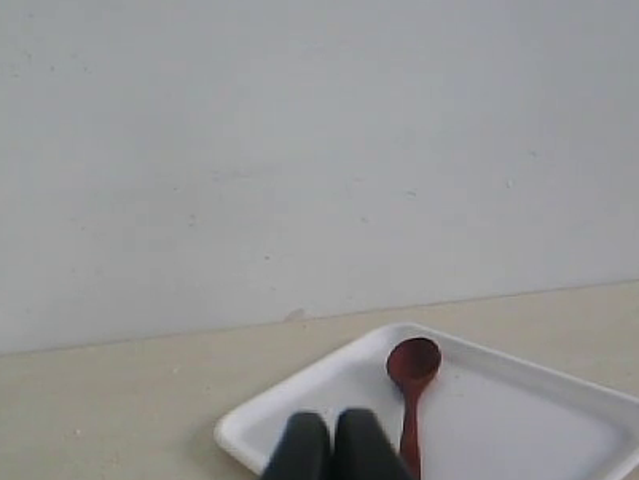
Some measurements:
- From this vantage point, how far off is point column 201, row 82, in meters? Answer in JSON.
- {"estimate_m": 0.660}
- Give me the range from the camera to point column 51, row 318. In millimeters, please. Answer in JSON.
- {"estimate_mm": 784}
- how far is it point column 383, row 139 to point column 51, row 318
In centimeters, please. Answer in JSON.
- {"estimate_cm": 37.9}
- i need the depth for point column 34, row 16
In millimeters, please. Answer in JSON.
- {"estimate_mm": 664}
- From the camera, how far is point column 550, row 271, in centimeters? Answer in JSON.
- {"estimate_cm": 67.0}
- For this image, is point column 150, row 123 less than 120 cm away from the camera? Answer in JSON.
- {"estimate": true}
